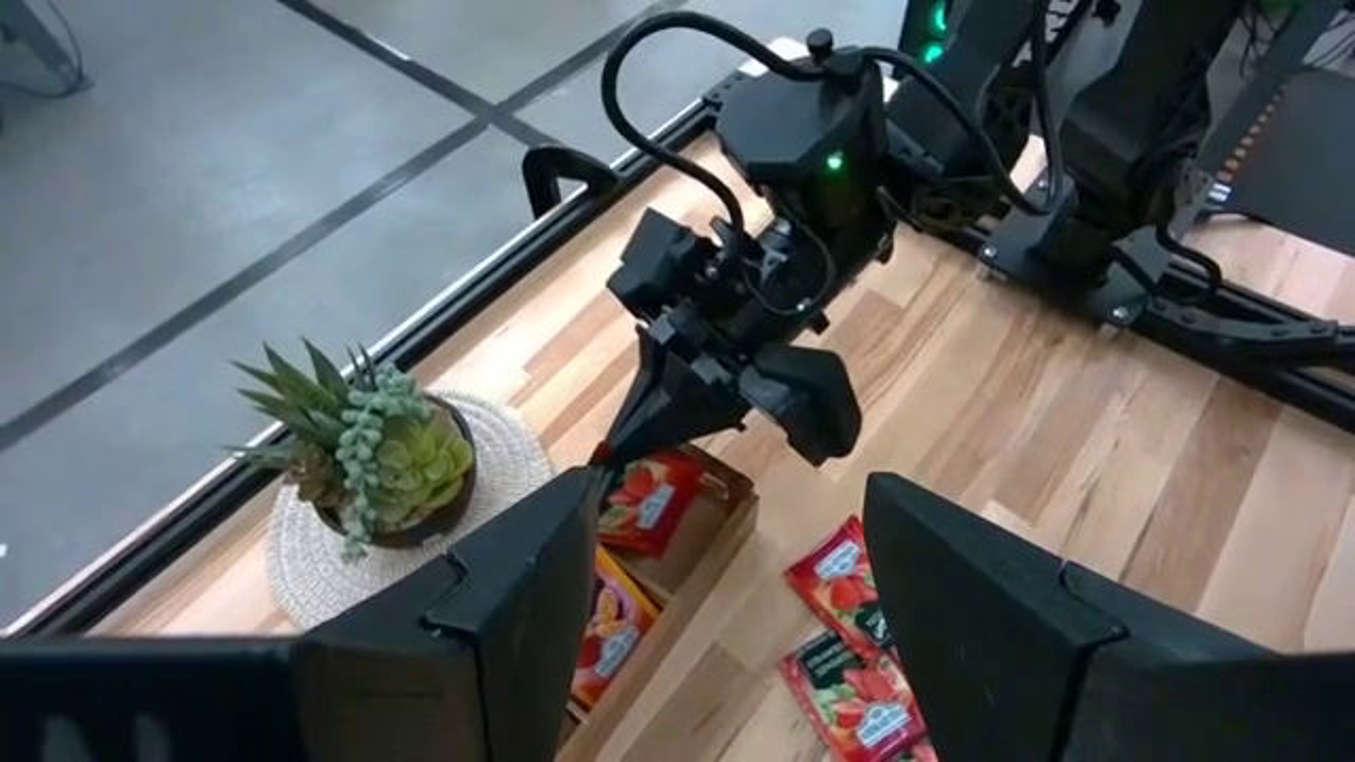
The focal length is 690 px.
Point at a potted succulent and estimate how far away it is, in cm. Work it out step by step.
Location: (373, 458)
Opposite edges: (266, 357), (450, 529)
Span in the image = √((450 − 266)² + (529 − 357)²) = 252 px
True span ≈ 14.6 cm
Distance from the camera = focal length × true span ÷ span in the image = 690 × 14.6 ÷ 252 = 40.0 cm
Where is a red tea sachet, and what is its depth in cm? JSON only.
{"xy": [830, 578], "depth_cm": 43.6}
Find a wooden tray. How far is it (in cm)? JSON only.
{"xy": [680, 574], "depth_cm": 40.9}
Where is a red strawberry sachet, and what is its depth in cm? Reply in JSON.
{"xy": [854, 695], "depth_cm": 39.7}
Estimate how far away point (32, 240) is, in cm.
189.5
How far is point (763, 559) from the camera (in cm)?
45.0
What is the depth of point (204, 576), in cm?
45.7
